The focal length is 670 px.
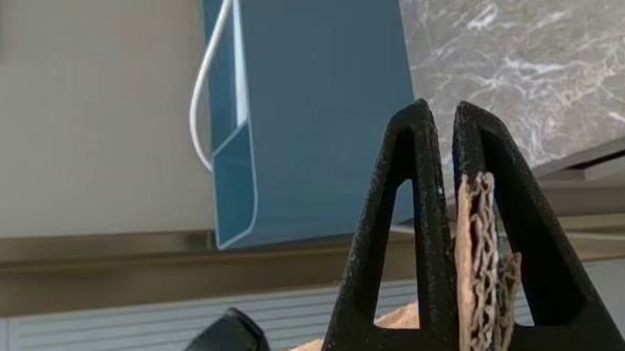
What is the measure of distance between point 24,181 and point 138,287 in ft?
0.517

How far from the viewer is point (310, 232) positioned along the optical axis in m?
0.673

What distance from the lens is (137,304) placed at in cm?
74.5

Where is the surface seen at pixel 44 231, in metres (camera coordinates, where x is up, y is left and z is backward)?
(-0.052, 0.256, -0.680)

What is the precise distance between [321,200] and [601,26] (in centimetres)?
28.7

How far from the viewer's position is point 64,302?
2.335 feet

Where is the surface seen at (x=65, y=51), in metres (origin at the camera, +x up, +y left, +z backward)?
(0.132, 0.256, -0.731)

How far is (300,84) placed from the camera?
64.8cm

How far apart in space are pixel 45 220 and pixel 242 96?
0.735 ft

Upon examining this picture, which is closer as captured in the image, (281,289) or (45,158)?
(45,158)

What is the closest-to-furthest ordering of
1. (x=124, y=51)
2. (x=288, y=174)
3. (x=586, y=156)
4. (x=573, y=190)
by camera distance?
1. (x=586, y=156)
2. (x=288, y=174)
3. (x=124, y=51)
4. (x=573, y=190)

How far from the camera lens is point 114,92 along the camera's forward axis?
739 millimetres

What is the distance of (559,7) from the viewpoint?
0.519 m

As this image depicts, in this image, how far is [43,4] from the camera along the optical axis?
0.732 metres

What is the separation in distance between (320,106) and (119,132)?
8.82 inches

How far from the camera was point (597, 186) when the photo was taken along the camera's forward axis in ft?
3.202

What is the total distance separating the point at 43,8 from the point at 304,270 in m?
0.408

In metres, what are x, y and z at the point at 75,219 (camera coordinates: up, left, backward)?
(-0.042, 0.231, -0.693)

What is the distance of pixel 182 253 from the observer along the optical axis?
0.726 meters

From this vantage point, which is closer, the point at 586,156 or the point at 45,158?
the point at 586,156

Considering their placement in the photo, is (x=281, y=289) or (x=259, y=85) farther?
(x=281, y=289)

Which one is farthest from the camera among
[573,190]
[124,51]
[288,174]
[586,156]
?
[573,190]
